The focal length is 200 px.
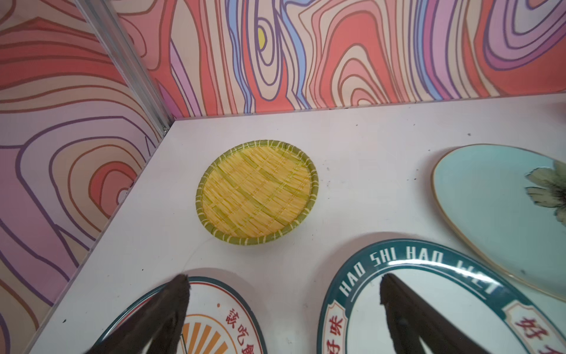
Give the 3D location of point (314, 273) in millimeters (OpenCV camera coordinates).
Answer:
(35, 106, 226)

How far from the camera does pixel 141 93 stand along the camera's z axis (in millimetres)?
424

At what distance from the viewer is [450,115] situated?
1.242ft

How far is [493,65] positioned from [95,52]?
0.754 metres

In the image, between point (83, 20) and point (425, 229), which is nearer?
point (425, 229)

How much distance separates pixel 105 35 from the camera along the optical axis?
350 millimetres

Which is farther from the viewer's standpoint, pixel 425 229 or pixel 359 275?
pixel 425 229

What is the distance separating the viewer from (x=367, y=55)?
0.395 metres

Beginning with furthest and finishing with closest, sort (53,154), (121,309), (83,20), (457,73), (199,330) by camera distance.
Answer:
(457,73) > (83,20) > (53,154) > (121,309) > (199,330)

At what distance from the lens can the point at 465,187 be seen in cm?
27.6

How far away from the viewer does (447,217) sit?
232 millimetres

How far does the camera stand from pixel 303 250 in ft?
0.798

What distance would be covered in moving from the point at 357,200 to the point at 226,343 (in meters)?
0.217

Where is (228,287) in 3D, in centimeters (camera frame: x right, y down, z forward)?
(-5.8, 11.1, 20.7)

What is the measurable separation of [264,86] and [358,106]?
21.9 centimetres

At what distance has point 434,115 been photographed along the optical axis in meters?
0.384

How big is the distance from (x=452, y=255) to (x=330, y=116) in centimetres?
29.6
